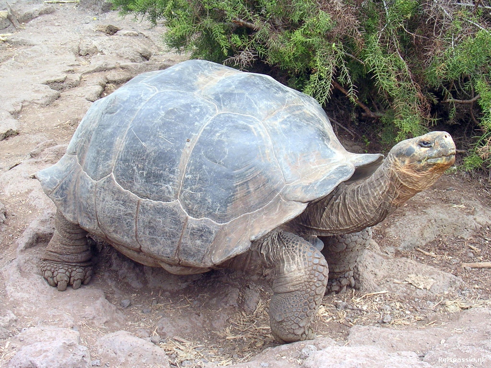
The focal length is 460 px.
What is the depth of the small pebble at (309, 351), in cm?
258.4
